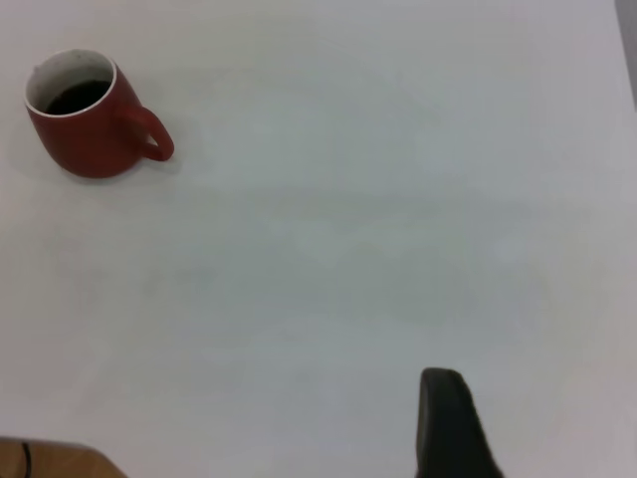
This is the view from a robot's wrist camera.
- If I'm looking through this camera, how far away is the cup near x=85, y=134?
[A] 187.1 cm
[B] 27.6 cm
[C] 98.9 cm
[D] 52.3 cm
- [D]
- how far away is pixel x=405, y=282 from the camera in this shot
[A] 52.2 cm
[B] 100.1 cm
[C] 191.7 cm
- [A]
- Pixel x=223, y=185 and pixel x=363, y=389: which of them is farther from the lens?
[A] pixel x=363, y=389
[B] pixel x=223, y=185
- [B]
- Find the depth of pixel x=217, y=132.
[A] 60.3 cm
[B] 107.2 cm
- [A]
